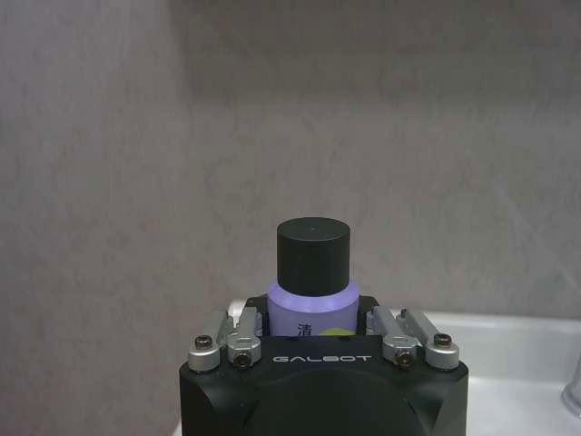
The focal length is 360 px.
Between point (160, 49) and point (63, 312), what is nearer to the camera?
point (160, 49)

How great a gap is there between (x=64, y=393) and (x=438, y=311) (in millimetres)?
519

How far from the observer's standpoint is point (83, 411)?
49.8cm

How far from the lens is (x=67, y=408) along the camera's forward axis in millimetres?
499

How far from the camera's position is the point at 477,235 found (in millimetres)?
398

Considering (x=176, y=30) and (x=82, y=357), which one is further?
(x=82, y=357)

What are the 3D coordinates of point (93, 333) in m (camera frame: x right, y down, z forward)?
(-0.266, 0.150, 0.470)

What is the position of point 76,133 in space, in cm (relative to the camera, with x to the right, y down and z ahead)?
(-25.3, -10.3, 41.5)

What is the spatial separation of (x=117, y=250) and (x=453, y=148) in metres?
0.411

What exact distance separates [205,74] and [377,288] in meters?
0.311

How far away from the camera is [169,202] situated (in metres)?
0.421

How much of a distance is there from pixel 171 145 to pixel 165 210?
3.00 inches

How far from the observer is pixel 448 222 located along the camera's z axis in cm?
39.8

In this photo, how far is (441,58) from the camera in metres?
0.364

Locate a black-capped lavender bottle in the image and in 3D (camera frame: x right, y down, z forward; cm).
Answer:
[313, 288], at (1.0, 3.2, 17.3)

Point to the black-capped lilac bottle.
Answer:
[313, 307]

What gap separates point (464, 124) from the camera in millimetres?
375

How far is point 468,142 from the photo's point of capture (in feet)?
1.241
